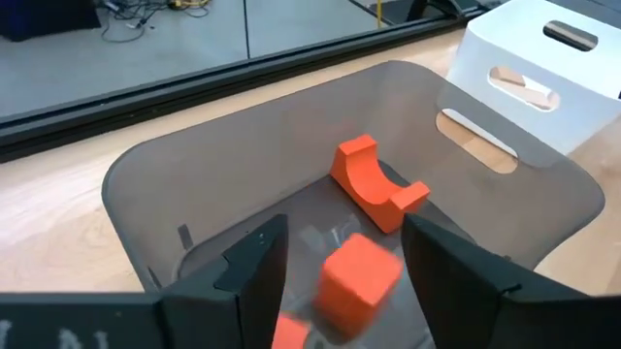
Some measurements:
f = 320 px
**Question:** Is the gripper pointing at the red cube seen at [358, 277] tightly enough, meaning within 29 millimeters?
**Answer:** No.

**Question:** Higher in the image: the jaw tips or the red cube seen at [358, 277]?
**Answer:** In the image, the jaw tips appear higher than the red cube seen at [358, 277].

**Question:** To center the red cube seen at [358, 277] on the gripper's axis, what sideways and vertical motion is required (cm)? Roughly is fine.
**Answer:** Move the gripper 1 centimeter right and 4 centimeters down.

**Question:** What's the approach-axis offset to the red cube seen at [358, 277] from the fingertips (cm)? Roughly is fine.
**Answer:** Around 3 centimeters to go.

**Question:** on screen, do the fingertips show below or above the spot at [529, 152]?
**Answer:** The fingertips appear below the spot at [529, 152] in the photo.

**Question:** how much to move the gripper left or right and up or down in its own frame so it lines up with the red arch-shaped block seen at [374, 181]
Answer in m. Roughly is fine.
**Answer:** Go 0.03 meters right and 0.02 meters down.

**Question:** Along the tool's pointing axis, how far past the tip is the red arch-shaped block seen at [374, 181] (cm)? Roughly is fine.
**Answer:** About 10 centimeters.

